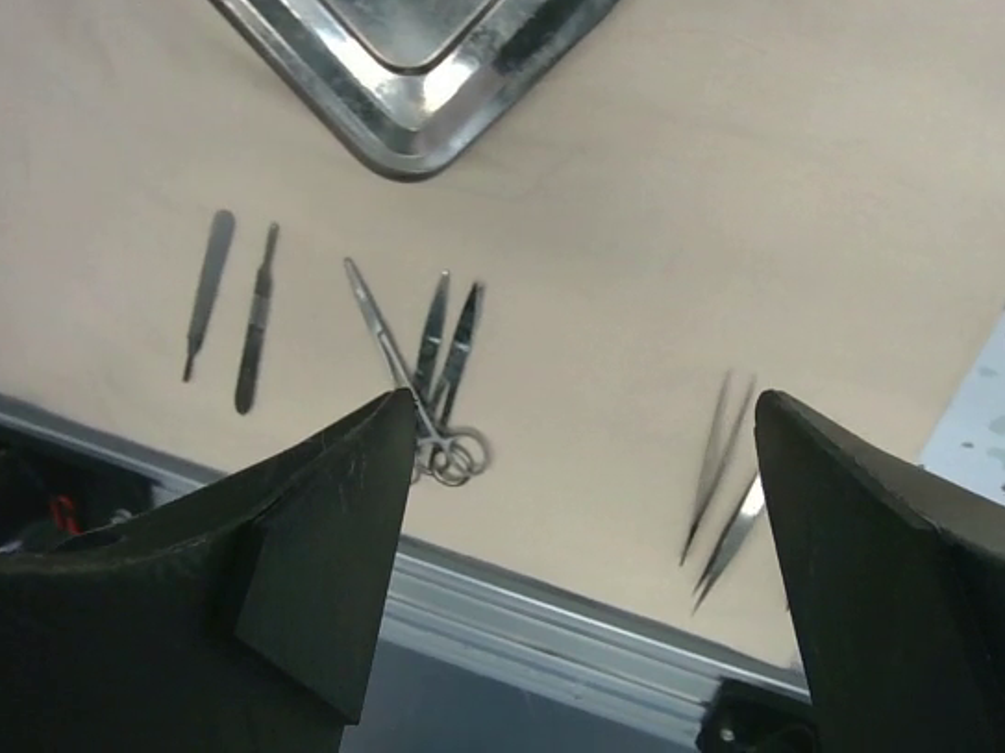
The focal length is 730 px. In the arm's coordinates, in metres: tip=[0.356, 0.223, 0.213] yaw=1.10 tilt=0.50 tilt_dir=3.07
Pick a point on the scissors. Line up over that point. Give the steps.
Scissors: at (454, 456)
Going straight down, the gripper lands at: (677, 185)
Error right in the image ≈ -0.121 m
Error up in the image ≈ -0.167 m
Image right, in the arm's axes = (cos(yaw), sin(yaw)) = (cos(1.10), sin(1.10)) = (0.454, 0.891)
Image up, in the arm's axes = (-sin(yaw), cos(yaw)) = (-0.891, 0.454)
Move = error right · image right + error up · image up = -0.121 · (0.454, 0.891) + (-0.167) · (-0.891, 0.454) = (0.094, -0.184) m
Goal = tip + move = (0.356, 0.223) + (0.094, -0.184) = (0.450, 0.039) m
Distance to move = √(0.094² + (-0.184)²) = 0.207 m
Lined up before the move (within 0.02 m)? 0.207 ≥ 0.02, so no
